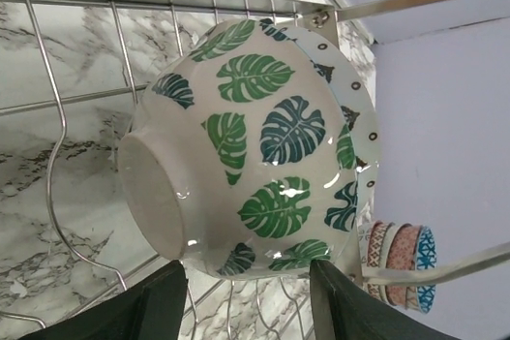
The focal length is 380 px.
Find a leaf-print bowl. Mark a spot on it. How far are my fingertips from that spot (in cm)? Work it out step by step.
Where the fingertips would meet: at (247, 264), depth ≈ 14.9 cm
Leaf-print bowl: at (237, 187), depth ≈ 13.5 cm
Ahead = object depth - fingertip depth = 13.5 - 14.9 = -1.4 cm
Right of the fingertips ≈ -0.3 cm
Down from the fingertips ≈ -2.9 cm
Distance = sqrt(ahead^2 + right^2 + down^2) = sqrt((-1.4)^2 + (-0.3)^2 + (-2.9)^2) = 3.2 cm
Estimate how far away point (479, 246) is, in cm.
67.6
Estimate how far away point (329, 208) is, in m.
0.145
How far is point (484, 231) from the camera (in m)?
0.671
